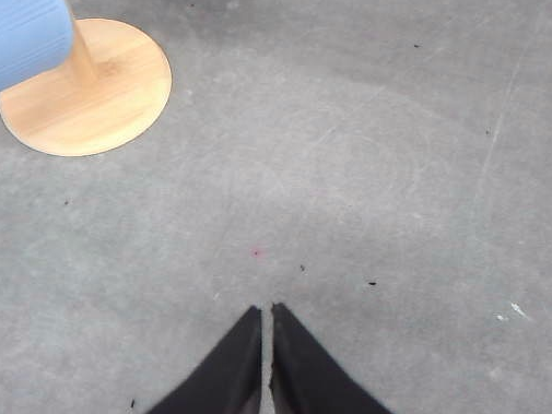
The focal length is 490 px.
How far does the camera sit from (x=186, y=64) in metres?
0.463

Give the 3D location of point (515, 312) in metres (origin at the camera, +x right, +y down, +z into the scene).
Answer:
(0.172, 0.076, 0.362)

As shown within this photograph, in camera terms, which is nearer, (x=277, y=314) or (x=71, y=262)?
(x=277, y=314)

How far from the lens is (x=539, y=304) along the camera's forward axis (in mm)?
365

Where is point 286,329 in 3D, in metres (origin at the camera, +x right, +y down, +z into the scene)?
(0.002, 0.027, 0.111)

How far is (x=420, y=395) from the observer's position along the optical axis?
334 millimetres

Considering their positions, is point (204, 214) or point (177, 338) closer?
point (177, 338)

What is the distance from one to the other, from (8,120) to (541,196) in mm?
449

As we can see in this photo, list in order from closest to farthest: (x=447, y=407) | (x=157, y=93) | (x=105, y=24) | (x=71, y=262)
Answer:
1. (x=447, y=407)
2. (x=71, y=262)
3. (x=157, y=93)
4. (x=105, y=24)

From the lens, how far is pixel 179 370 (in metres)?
0.338

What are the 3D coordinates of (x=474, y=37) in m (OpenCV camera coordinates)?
(0.193, -0.164, 0.485)

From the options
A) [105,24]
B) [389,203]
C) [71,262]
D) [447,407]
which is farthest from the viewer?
[105,24]

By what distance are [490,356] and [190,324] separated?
0.688 ft

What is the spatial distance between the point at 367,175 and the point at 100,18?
296 millimetres

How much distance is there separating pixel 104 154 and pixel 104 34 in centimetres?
12.8

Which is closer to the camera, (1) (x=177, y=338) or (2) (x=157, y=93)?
(1) (x=177, y=338)

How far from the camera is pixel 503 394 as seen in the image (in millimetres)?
336

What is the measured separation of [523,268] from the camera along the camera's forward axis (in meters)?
0.377

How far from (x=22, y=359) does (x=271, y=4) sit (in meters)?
0.389

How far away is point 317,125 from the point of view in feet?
1.424

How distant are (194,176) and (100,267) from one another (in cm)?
10.3

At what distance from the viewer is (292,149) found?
422 mm

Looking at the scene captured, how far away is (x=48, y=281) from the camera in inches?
14.33
